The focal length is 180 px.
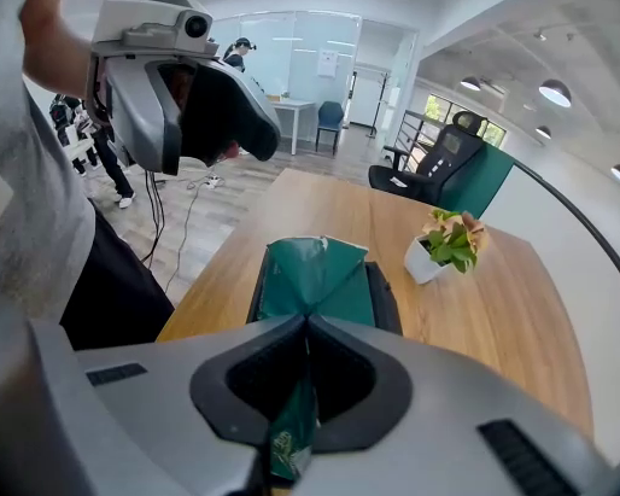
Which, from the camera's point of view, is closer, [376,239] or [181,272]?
[376,239]

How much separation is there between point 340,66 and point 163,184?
3.336 m

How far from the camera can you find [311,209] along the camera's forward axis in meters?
0.412

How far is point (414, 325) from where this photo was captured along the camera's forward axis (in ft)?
0.845

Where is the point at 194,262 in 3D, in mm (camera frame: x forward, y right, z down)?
(1149, -798, 115)

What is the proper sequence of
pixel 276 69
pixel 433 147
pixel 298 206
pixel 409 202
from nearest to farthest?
pixel 298 206, pixel 409 202, pixel 433 147, pixel 276 69

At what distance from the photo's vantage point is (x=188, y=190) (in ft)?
5.501

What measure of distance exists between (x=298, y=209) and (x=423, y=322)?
333mm

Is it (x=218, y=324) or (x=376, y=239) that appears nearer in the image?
(x=218, y=324)

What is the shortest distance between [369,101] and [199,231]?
187.44 inches

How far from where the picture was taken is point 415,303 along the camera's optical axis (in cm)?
28.2

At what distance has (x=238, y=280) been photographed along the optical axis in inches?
10.79

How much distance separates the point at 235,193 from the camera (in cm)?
173.6

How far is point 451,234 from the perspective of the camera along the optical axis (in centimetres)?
22.7

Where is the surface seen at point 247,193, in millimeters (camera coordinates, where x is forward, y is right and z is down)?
(1758, -643, -550)

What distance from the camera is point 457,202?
1.042 meters

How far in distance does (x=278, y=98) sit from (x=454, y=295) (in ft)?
10.548

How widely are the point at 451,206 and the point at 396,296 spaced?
1.246 metres

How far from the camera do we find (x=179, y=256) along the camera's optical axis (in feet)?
3.779

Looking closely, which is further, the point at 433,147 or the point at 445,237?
the point at 433,147

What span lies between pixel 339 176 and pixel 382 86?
3.227 meters

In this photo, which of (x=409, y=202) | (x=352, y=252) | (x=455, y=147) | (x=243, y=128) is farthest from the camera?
(x=455, y=147)

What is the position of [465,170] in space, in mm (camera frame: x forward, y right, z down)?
(975, 1105, -519)
